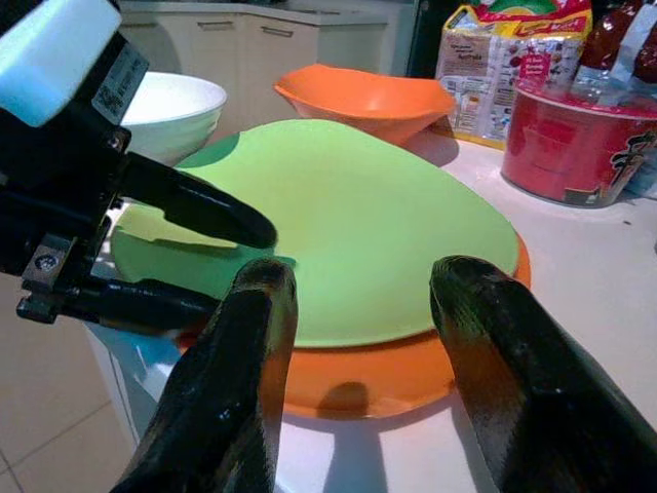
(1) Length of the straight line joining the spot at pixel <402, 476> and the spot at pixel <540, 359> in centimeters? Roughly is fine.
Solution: roughly 11 centimetres
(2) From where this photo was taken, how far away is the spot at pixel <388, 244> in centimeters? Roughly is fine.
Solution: roughly 24 centimetres
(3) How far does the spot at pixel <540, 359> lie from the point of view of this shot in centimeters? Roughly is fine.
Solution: roughly 6 centimetres
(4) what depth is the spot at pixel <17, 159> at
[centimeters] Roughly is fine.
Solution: roughly 10 centimetres
